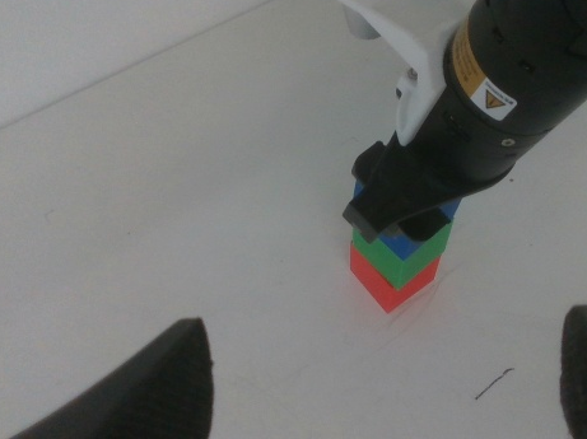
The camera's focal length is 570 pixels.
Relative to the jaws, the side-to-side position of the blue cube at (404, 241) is 0.7 inches to the right.
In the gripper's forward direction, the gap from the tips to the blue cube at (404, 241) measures 9.7 inches.
